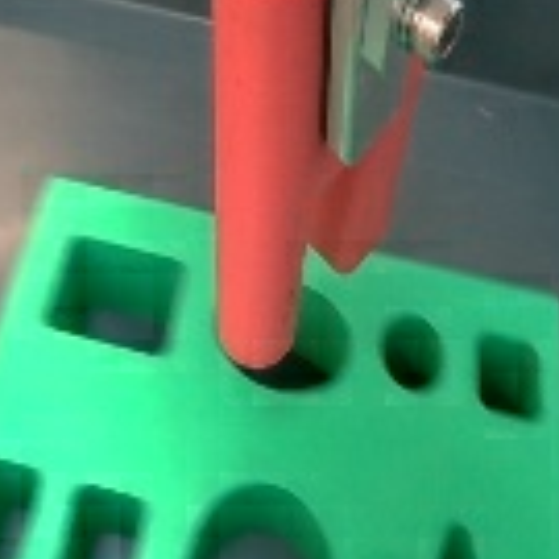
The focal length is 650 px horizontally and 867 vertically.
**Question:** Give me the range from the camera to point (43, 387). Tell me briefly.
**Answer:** Looks like 10.0 inches.

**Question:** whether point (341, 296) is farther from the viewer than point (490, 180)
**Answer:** no

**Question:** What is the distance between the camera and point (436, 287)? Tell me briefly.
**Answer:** Looks like 11.1 inches.

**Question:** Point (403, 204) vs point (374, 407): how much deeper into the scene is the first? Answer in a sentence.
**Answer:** That's about 4.0 inches.

